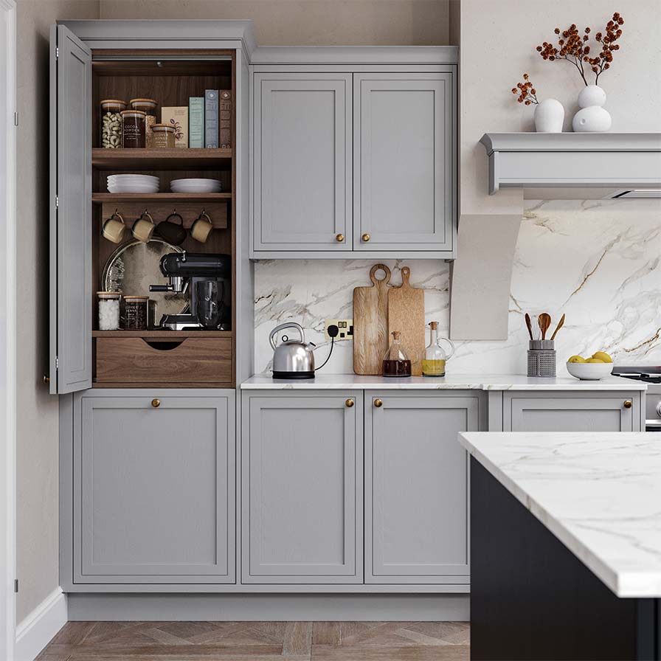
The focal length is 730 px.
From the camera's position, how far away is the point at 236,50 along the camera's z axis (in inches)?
114

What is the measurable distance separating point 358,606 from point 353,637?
179mm

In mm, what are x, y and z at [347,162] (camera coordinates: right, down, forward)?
(73, -711, 3098)

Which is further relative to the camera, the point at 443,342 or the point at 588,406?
the point at 443,342

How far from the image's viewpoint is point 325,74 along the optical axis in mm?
3096

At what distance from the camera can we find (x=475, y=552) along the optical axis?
1.83m

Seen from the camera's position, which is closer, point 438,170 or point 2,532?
point 2,532

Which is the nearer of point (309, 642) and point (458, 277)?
point (309, 642)

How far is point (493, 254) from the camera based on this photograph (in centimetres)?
322

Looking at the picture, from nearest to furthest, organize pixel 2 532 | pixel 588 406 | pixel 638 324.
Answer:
pixel 2 532 → pixel 588 406 → pixel 638 324

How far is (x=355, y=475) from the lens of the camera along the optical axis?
292 cm

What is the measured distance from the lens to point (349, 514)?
292cm

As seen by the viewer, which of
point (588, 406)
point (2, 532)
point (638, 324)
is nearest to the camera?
point (2, 532)

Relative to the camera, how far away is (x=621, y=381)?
299cm

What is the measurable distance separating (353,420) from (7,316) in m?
1.33

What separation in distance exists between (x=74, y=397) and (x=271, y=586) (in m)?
1.08

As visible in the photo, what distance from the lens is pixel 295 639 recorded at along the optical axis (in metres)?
2.81

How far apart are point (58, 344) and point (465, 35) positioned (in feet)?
6.66

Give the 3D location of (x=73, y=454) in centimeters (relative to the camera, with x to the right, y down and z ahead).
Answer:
(-102, 49, 289)

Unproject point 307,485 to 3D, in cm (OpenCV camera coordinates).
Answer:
(-9, 62, 292)

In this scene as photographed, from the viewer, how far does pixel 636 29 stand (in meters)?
3.02

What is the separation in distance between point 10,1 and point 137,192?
848 mm

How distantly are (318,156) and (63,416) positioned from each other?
149 centimetres
